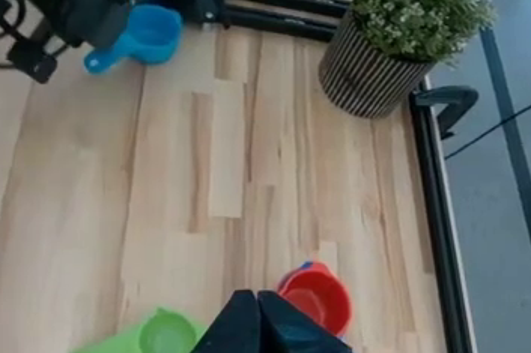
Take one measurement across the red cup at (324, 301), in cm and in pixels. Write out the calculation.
Real size: about 7.7 cm
Edges: (295, 272), (348, 325)
Apparent size = sqrt((348 - 295)^2 + (325 - 272)^2) = 75 px
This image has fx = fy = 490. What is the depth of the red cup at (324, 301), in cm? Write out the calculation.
Depth = focal length * real size / apparent size = 490 * 7.7 / 75 = 50.3 cm
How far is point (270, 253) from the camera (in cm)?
58.1
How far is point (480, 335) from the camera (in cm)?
162.0
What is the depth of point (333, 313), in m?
0.51
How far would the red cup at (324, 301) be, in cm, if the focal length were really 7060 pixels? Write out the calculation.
Depth = focal length * real size / apparent size = 7060 * 7.7 / 75 = 724.8 cm
